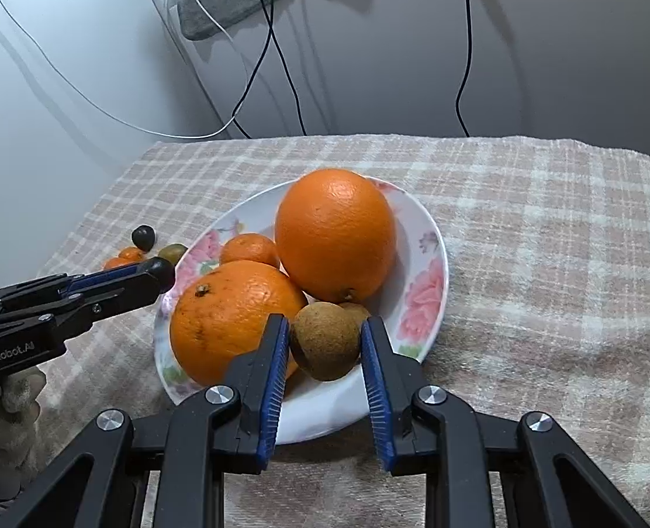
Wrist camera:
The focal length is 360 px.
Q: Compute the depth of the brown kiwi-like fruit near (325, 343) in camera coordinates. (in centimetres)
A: I'd estimate 12.1 cm.
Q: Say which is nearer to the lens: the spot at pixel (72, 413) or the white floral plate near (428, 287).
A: The white floral plate near (428, 287) is nearer the lens.
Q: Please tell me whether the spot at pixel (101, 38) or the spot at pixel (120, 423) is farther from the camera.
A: It's the spot at pixel (101, 38).
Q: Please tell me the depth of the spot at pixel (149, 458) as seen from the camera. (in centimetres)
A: Depth: 6.7 cm.
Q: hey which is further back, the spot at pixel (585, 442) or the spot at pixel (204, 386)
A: The spot at pixel (204, 386) is further away.
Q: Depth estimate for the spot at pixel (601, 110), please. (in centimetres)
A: I'd estimate 30.1 cm.
